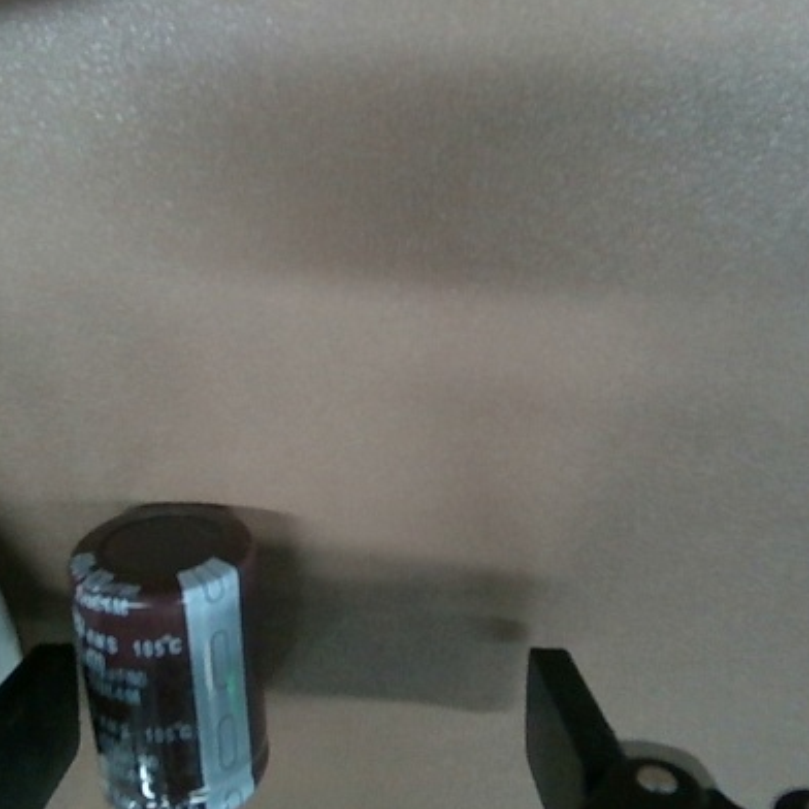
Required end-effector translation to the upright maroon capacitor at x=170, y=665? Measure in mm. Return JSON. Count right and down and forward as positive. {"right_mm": -17, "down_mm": -24, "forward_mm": -40}
